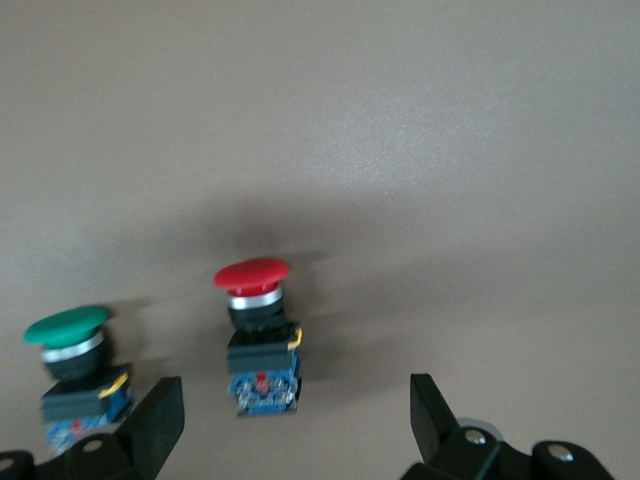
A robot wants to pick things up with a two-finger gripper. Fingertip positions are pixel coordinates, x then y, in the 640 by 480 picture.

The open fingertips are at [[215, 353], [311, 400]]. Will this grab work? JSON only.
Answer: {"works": true}

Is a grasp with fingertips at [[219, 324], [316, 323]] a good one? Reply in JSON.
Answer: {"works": true}

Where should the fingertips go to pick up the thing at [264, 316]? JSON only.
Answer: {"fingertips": [[214, 338], [320, 325]]}

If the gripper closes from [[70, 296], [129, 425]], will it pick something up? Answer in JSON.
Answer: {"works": true}

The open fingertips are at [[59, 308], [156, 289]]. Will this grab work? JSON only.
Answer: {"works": false, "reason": "finger_hits_object"}

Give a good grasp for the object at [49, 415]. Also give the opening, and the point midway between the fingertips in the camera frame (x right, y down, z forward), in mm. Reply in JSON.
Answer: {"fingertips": [[44, 373], [138, 361]], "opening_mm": 58, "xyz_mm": [-136, 74, 226]}

